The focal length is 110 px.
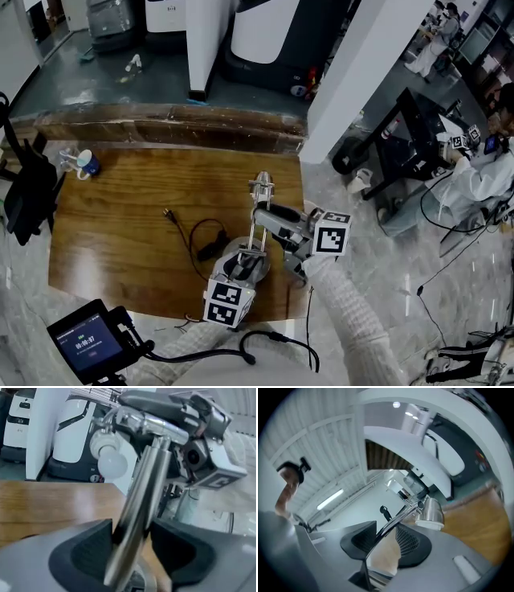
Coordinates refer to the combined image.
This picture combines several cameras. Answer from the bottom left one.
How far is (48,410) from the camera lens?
77.0 centimetres

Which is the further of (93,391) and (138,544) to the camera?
(93,391)

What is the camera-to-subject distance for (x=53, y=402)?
2.732 feet

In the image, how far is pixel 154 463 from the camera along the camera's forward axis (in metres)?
0.084

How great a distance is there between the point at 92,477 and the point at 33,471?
0.625m

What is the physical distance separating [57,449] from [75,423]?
0.353m

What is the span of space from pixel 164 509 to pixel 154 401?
4.429 ft

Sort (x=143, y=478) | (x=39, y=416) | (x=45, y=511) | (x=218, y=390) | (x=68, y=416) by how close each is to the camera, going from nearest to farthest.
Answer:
(x=143, y=478), (x=45, y=511), (x=39, y=416), (x=68, y=416), (x=218, y=390)

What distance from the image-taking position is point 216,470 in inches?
3.92

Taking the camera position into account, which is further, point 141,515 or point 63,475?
point 63,475

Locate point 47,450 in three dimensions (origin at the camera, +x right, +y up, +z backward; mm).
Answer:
(-1109, 488, -1216)

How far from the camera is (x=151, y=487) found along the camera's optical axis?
0.287 feet

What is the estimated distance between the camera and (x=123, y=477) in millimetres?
1030

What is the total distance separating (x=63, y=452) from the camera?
1.012 m

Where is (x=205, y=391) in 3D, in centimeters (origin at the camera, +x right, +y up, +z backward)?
(350.3, 416.7, -284.1)

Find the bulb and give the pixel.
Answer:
(112, 459)

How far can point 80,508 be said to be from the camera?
0.293 metres

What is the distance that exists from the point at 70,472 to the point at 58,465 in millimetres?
155
